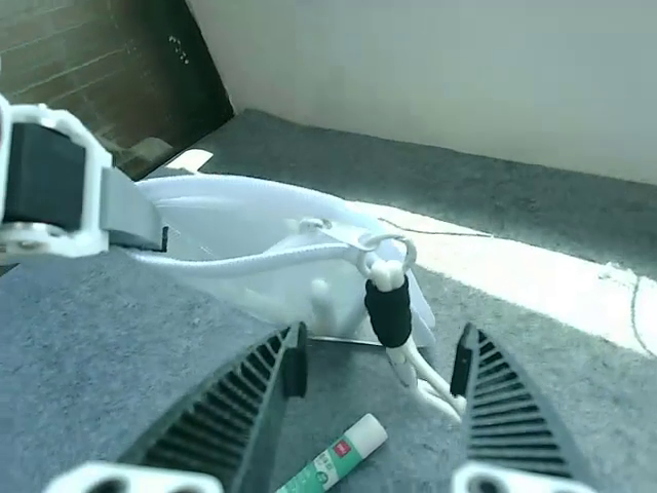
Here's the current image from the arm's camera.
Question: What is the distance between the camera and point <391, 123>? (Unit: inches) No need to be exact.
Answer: Around 23 in.

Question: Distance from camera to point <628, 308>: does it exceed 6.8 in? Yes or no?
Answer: Yes.

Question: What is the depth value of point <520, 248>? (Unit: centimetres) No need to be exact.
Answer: Around 40 cm.

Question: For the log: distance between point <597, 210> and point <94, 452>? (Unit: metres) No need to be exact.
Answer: Around 0.46 m.

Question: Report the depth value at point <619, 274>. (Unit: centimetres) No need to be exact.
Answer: Around 36 cm.

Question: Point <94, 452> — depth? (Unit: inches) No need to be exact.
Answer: Around 14 in.

